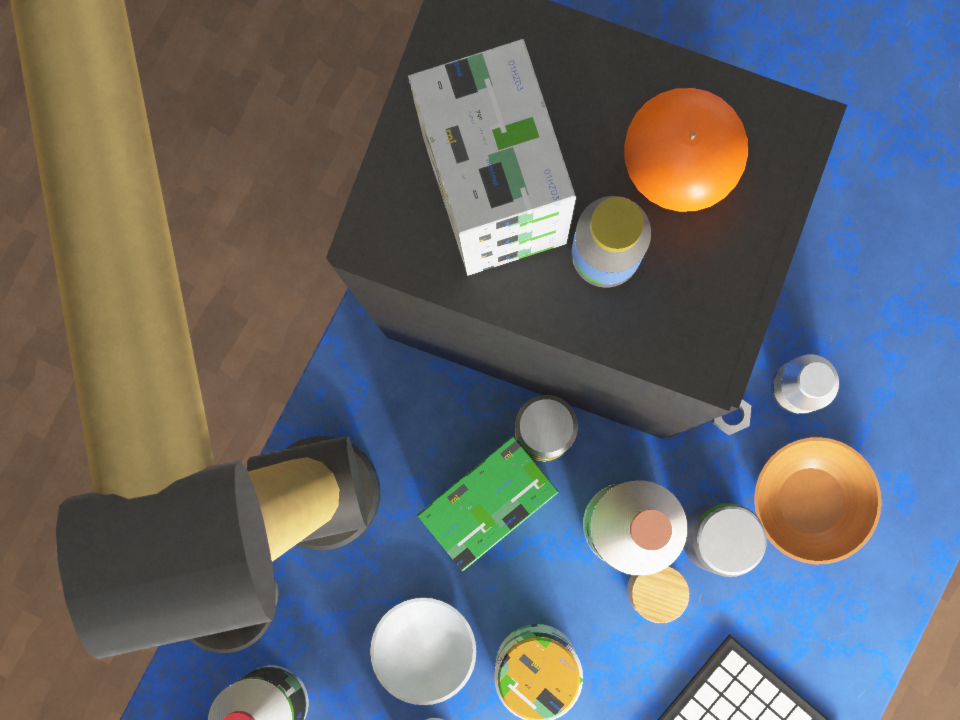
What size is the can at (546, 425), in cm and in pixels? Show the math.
Physical size ≈ 5.3 cm
Edge pixels: (524, 448), (568, 404)
Apparent size = √((568 − 524)² + (448 − 404)²) = 62 px
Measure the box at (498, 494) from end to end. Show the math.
Physical size ≈ 10.1 cm
Edge pixels: (440, 542), (536, 464)
Apparent size = √((536 − 440)² + (542 − 464)²) = 124 px
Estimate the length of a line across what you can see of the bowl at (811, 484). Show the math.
Physical size ≈ 11.3 cm
Edge pixels: (792, 442), (844, 558)
Apparent size = √((844 − 792)² + (558 − 442)²) = 127 px
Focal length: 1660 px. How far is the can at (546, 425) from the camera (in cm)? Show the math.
Distance = focal length × physical size / apparent size = 1660 × 5.3 / 62 = 141.9 cm
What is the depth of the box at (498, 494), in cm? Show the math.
Distance = focal length × physical size / apparent size = 1660 × 10.1 / 124 = 135.2 cm
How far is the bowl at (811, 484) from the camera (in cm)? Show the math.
Distance = focal length × physical size / apparent size = 1660 × 11.3 / 127 = 147.7 cm
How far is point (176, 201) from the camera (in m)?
2.378
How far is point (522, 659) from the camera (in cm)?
138.9
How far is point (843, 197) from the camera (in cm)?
154.0
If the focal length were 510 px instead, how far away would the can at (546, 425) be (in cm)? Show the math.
Distance = focal length × physical size / apparent size = 510 × 5.3 / 62 = 43.6 cm
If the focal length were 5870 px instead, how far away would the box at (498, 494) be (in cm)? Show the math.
Distance = focal length × physical size / apparent size = 5870 × 10.1 / 124 = 478.1 cm
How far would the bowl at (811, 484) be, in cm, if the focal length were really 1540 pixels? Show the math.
Distance = focal length × physical size / apparent size = 1540 × 11.3 / 127 = 137.0 cm
